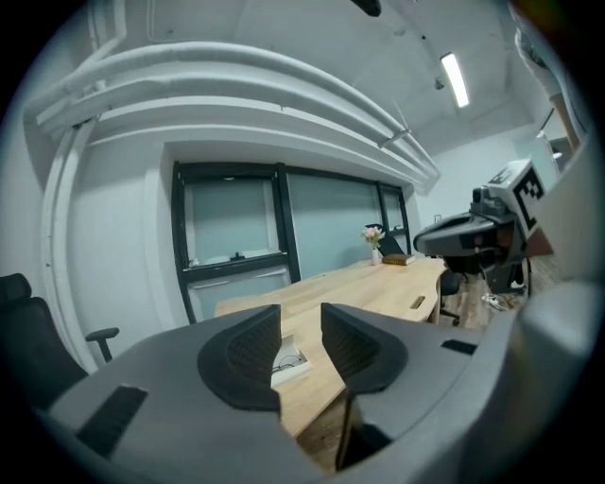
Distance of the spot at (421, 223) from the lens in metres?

2.35 meters

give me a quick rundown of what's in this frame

A fisheye wrist view of an office-like room, with gripper jaws in front, a long desk by the windows, office chairs, and pipes running along the wall.

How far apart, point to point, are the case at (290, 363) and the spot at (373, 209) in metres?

2.25 meters

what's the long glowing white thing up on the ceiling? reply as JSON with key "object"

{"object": "ceiling light"}

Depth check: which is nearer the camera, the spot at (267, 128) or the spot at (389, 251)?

The spot at (267, 128)

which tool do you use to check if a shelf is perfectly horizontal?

A spirit level

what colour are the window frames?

The window frames are black.

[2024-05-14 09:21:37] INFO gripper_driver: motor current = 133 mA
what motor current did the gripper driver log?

133 mA

